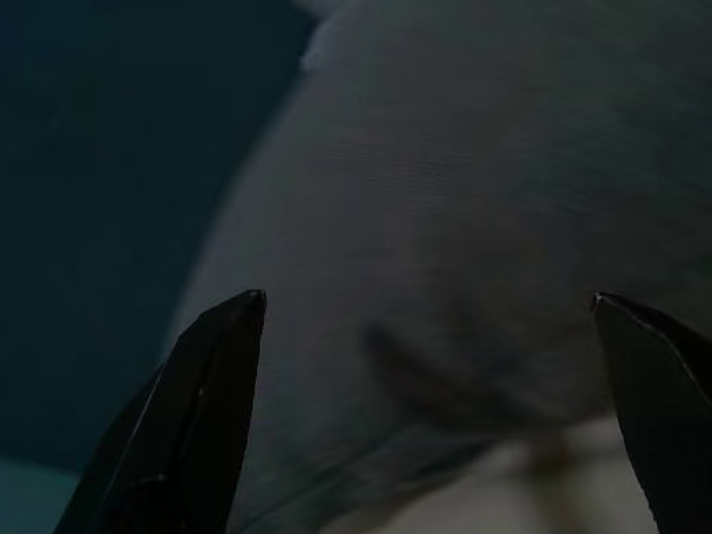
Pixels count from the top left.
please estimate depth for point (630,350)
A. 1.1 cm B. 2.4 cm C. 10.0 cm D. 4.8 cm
C. 10.0 cm

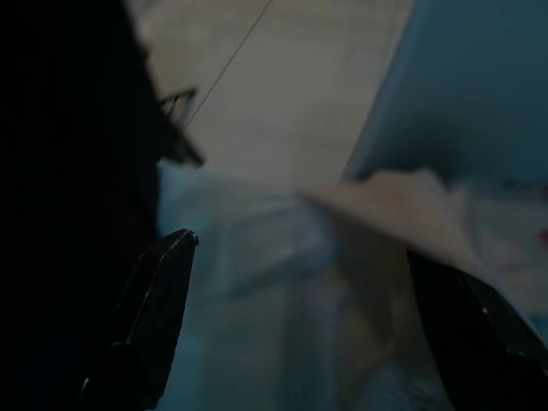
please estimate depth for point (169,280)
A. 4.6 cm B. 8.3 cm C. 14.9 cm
B. 8.3 cm

